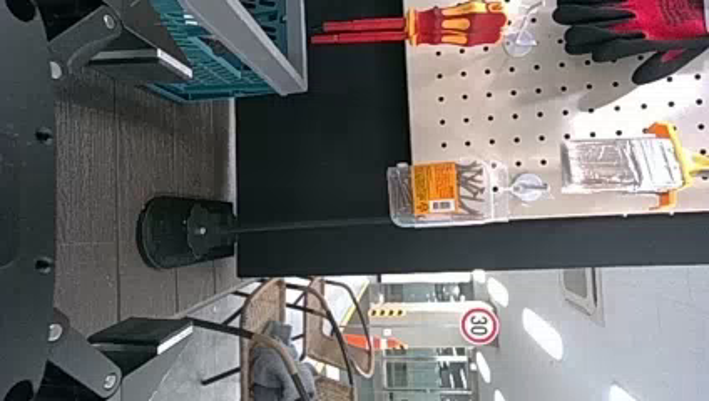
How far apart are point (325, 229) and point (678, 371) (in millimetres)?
3775

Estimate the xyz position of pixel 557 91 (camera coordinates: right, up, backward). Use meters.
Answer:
(0.238, 0.130, -0.436)

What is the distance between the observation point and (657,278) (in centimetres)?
297.5

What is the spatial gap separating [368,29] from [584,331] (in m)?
3.595

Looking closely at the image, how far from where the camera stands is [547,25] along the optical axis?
1.437 feet

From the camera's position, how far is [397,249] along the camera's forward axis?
507mm

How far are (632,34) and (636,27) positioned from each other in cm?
1.7

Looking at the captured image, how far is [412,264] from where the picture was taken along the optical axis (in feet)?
1.648

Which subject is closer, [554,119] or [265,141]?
[554,119]

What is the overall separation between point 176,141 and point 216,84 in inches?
3.27

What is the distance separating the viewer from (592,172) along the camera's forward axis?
350 millimetres

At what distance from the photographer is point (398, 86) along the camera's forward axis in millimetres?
509

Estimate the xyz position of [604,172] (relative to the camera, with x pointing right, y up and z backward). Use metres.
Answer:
(0.234, 0.025, -0.346)

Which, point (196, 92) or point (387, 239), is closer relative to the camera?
point (196, 92)

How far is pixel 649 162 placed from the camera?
33.2 centimetres

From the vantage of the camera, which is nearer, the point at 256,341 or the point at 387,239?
the point at 387,239

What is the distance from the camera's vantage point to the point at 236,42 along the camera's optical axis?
0.855 feet
